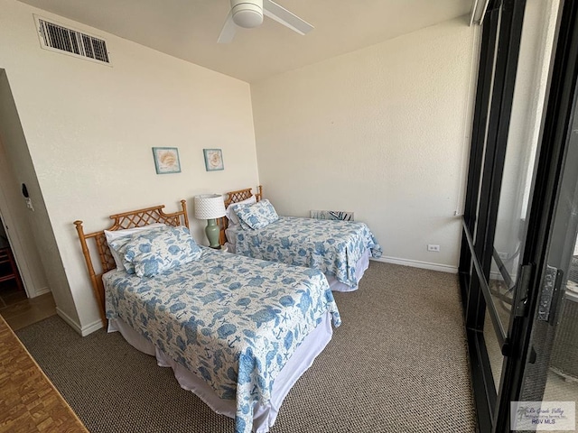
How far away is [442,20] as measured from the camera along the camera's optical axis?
8.04 feet

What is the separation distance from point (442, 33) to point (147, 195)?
3568mm

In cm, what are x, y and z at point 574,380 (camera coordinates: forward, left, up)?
(69, -83, -48)

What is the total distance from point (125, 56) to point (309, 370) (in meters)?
3.28

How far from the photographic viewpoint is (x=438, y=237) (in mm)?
2928

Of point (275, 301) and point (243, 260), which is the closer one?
point (275, 301)

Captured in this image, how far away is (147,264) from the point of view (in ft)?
6.68

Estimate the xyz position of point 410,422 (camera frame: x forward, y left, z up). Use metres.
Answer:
(1.36, -0.69, -1.17)

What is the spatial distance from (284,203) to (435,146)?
2235mm

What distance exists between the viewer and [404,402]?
57.8 inches

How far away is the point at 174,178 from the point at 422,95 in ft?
9.90

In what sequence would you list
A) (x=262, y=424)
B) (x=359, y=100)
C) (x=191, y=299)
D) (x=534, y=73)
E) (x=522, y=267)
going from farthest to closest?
(x=359, y=100) > (x=191, y=299) > (x=262, y=424) > (x=534, y=73) > (x=522, y=267)

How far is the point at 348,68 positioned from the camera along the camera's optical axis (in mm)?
3025

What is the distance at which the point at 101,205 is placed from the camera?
2275mm

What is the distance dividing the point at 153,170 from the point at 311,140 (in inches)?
82.6

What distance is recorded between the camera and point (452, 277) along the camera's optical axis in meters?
2.83

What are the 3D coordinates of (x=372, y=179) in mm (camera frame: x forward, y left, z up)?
(3172, -1109, 485)

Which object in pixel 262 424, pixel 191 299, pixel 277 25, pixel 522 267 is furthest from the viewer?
pixel 277 25

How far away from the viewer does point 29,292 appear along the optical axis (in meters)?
2.91

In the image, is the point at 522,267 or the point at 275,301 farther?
the point at 275,301

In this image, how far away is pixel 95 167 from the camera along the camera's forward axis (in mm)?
2217

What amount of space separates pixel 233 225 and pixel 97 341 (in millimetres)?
1871
